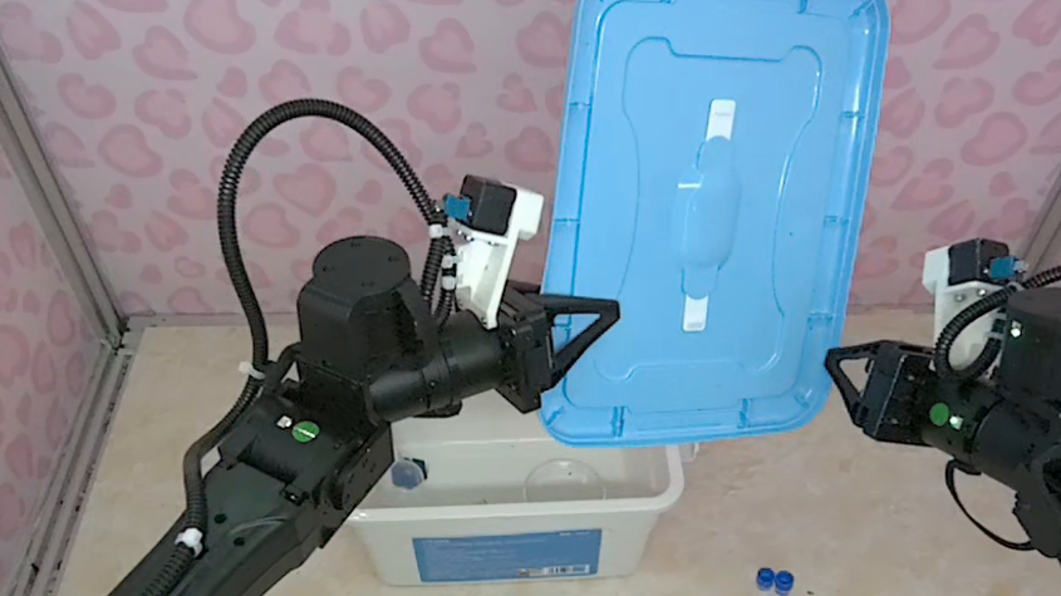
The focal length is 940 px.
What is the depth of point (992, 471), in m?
0.595
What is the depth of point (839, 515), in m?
1.033
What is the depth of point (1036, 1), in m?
0.948
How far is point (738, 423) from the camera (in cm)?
73.8
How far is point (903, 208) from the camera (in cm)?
114.4
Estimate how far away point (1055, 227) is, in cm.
113.5
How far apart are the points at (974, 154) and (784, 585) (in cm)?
60.4
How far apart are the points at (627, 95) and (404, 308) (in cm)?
20.9
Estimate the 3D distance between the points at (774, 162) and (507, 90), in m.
0.435
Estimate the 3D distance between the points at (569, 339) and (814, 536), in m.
0.489
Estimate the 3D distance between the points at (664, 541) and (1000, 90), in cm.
61.6
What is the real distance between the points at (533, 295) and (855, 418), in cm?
25.4
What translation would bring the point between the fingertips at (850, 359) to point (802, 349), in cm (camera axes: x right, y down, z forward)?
-4.0, -0.8, -0.8
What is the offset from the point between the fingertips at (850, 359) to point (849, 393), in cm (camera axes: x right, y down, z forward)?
-1.8, 2.7, -4.6
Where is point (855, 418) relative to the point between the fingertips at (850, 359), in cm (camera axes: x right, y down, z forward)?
-2.1, 4.5, -6.7
